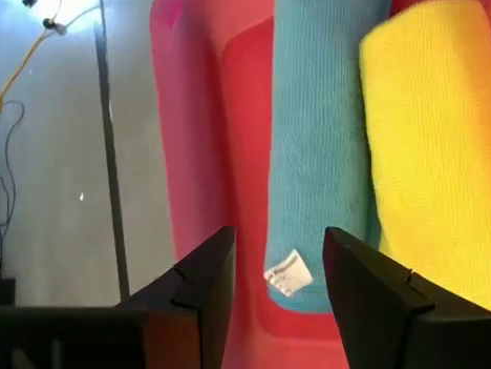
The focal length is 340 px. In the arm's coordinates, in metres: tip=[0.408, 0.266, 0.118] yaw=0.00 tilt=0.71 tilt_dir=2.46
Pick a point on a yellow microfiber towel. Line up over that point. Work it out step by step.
Yellow microfiber towel: at (446, 173)
Where the gripper would land: (366, 228)
Gap right in the image ~ 0.042 m
Gap up in the image ~ 0.026 m
Image right, in the arm's axes = (cos(yaw), sin(yaw)) = (cos(0.00), sin(0.00)) = (1.000, 0.000)
Image up, in the arm's axes = (-sin(yaw), cos(yaw)) = (0.000, 1.000)
Move = gap right * image right + gap up * image up = 0.042 * (1.000, 0.000) + 0.026 * (0.000, 1.000) = (0.042, 0.026) m
New position = tip + move = (0.408, 0.266) + (0.042, 0.026) = (0.450, 0.292) m
Length of the move = sqrt(0.042**2 + 0.026**2) = 0.049 m
Lined up before the move (within 0.02 m)? 0.049 >= 0.02, so no
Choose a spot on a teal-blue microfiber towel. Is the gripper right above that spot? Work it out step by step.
Teal-blue microfiber towel: at (320, 190)
Where the gripper would land: (366, 228)
Gap right in the image ~ -0.020 m
Gap up in the image ~ 0.021 m
Image right, in the arm's axes = (cos(yaw), sin(yaw)) = (cos(0.00), sin(0.00)) = (1.000, 0.000)
Image up, in the arm's axes = (-sin(yaw), cos(yaw)) = (0.000, 1.000)
Move = gap right * image right + gap up * image up = -0.020 * (1.000, 0.000) + 0.021 * (0.000, 1.000) = (-0.020, 0.021) m
New position = tip + move = (0.408, 0.266) + (-0.020, 0.021) = (0.388, 0.287) m
Length of the move = sqrt((-0.020)**2 + 0.021**2) = 0.029 m
Lined up (within 0.02 m)? 0.029 >= 0.02, so no
